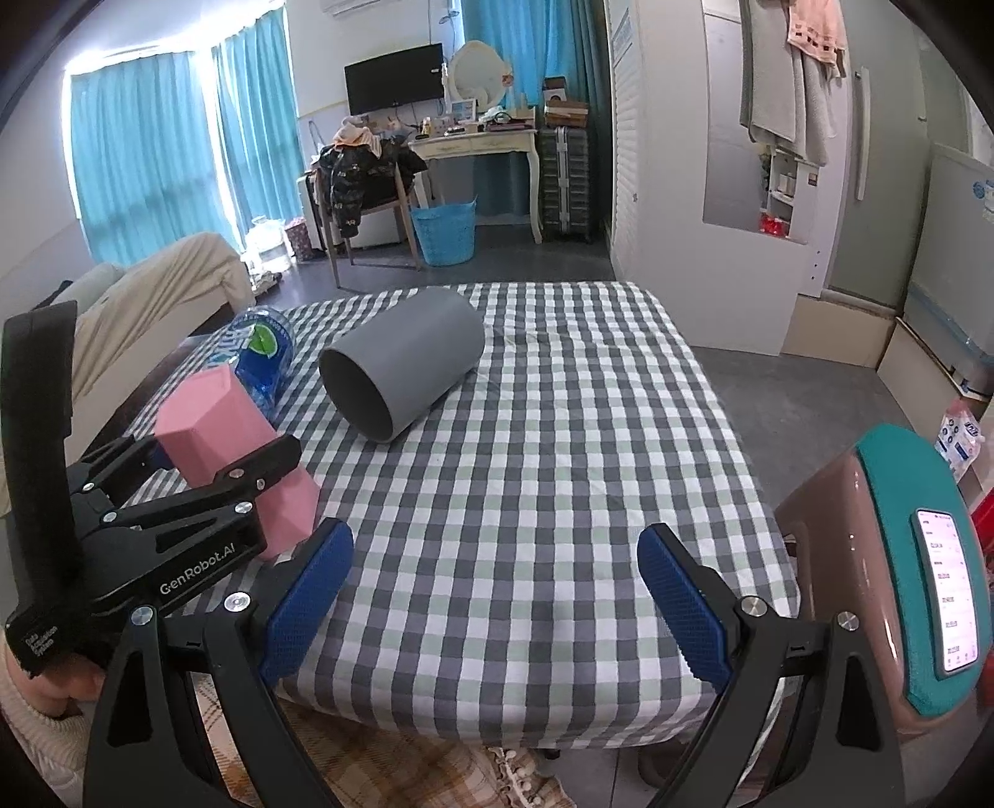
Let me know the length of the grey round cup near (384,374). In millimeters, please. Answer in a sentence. The real-world length of the grey round cup near (384,374) comes to approximately 116 mm.
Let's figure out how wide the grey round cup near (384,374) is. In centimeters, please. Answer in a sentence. To grasp the grey round cup near (384,374), the gripper must open about 6.7 cm.
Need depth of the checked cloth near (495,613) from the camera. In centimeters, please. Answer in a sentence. Relative to the camera, the checked cloth near (495,613) sits at a depth of 15.6 cm.
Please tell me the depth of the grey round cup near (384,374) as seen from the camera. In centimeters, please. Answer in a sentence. Relative to the camera, the grey round cup near (384,374) sits at a depth of 20.3 cm.
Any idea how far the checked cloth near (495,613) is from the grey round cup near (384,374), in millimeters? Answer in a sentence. Measured in 3D, the distance from the checked cloth near (495,613) to the grey round cup near (384,374) is 135 mm.
